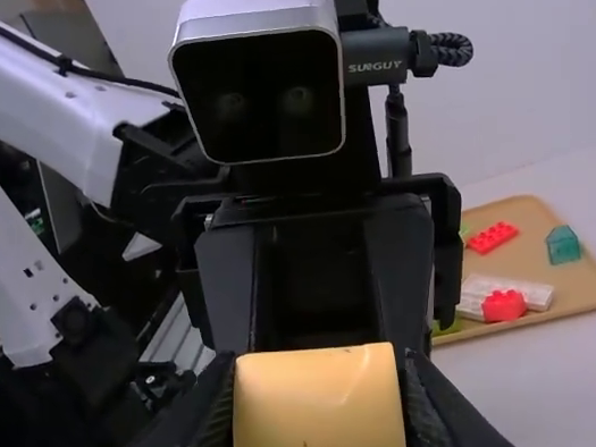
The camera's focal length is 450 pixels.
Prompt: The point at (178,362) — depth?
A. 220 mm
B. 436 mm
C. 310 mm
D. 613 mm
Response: D

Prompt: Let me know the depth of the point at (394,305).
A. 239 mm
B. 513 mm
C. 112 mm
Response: C

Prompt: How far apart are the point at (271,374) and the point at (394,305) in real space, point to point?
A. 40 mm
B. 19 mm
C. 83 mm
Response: A

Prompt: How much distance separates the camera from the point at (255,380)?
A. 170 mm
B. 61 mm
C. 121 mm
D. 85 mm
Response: D

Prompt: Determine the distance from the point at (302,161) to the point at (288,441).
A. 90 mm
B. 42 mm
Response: A

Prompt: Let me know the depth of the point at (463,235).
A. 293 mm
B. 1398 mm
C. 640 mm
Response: C

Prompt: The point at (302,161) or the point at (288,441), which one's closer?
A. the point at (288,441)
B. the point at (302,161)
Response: A

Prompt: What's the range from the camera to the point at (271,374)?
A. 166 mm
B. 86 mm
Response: B

